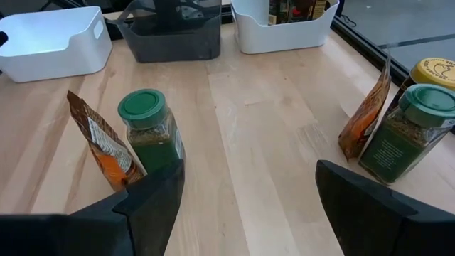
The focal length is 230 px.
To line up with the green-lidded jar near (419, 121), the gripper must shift right.
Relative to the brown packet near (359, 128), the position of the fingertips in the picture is lower.
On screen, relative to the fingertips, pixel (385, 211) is lower.
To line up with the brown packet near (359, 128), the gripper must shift right.
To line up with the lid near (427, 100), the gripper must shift right.
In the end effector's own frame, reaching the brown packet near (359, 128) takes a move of 0.133 m to the right, 0.033 m down and 0.143 m forward.
